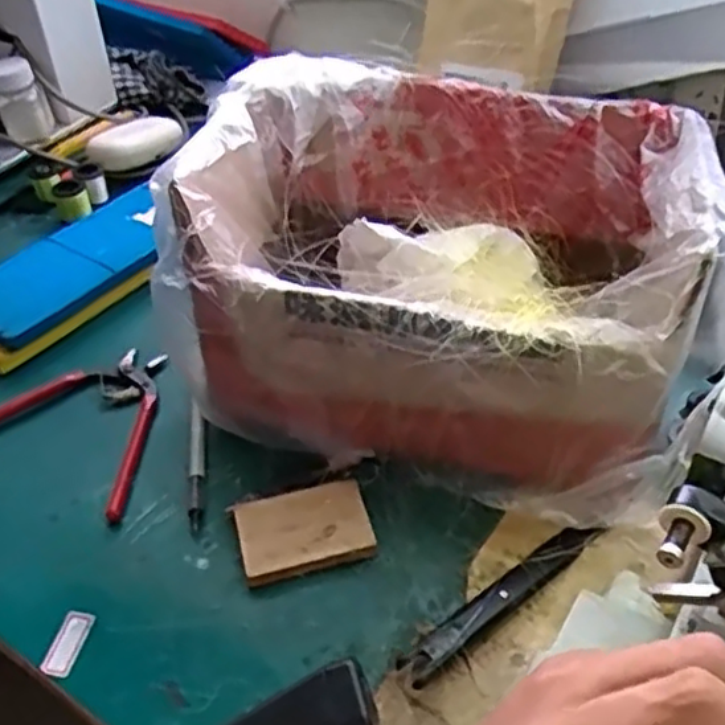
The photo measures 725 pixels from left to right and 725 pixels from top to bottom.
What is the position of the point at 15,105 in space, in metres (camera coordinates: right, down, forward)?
(-0.309, -0.229, 0.733)

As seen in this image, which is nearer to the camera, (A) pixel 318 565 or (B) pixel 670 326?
(B) pixel 670 326

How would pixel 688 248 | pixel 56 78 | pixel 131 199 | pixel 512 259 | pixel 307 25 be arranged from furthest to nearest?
pixel 307 25 > pixel 56 78 > pixel 131 199 > pixel 512 259 > pixel 688 248

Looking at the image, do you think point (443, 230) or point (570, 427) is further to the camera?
point (443, 230)

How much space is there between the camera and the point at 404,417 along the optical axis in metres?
0.429

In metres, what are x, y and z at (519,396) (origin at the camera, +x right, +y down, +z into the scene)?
(0.080, 0.017, 0.415)

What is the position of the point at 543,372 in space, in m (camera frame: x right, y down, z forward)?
(0.090, 0.005, 0.408)

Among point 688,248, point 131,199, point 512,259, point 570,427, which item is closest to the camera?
point 688,248

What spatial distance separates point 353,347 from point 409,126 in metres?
0.161

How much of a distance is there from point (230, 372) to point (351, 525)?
0.378 feet

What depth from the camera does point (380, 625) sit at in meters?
0.427

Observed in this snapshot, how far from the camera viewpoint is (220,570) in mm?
449

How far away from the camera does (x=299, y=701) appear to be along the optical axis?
31.1 centimetres

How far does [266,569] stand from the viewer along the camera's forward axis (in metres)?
0.437

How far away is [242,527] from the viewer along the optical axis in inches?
17.94

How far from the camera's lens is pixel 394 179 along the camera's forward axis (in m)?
0.530

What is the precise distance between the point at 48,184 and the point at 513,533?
513 millimetres

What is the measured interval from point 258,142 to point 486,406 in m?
0.212

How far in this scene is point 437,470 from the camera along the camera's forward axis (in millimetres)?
460

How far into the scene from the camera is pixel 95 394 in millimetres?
548

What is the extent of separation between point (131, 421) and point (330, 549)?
0.171 meters

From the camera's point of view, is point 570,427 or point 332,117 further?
point 332,117
